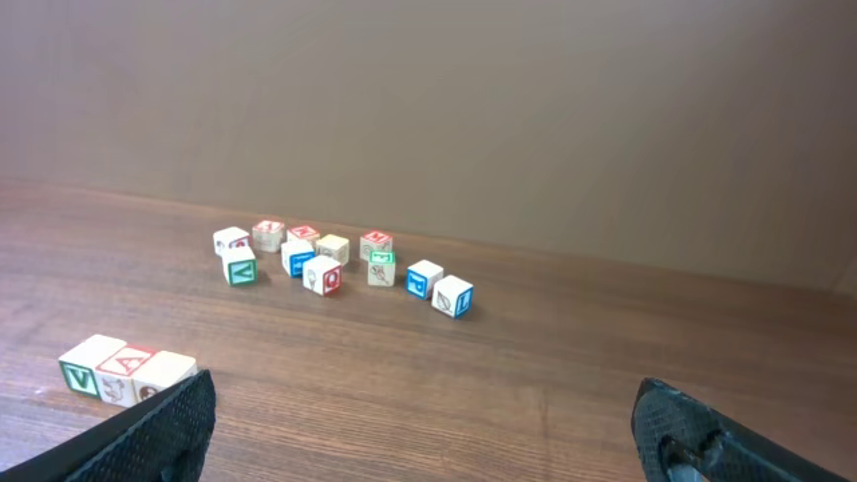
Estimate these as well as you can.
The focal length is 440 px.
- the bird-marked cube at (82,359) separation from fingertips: 0.334 m
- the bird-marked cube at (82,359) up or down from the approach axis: down
